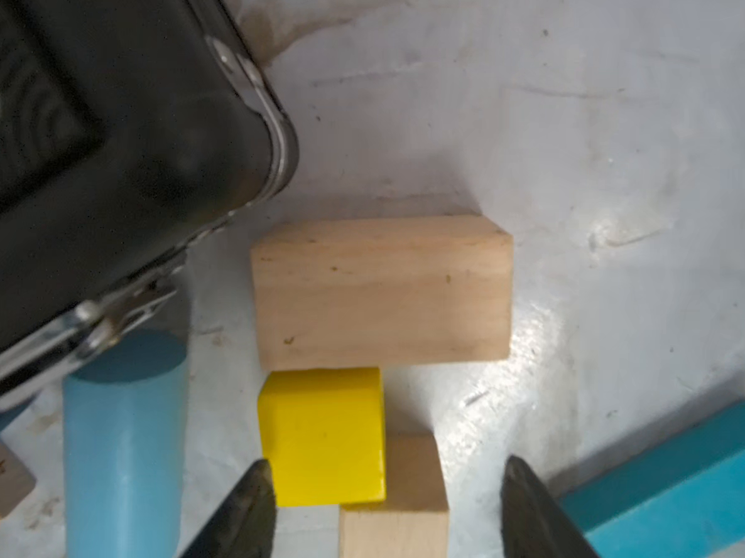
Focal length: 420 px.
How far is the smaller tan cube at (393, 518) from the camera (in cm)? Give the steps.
Real size ~ 2.8 cm
Edge pixels: (340, 518), (448, 519)
Size in pixels = sqrt((448 - 340)**2 + (519 - 518)**2) = 108 px
Depth = focal length * real size / size in pixels = 420 * 2.8 / 108 = 10.9 cm
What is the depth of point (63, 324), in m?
0.070
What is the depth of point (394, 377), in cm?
13.3
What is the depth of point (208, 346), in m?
0.128
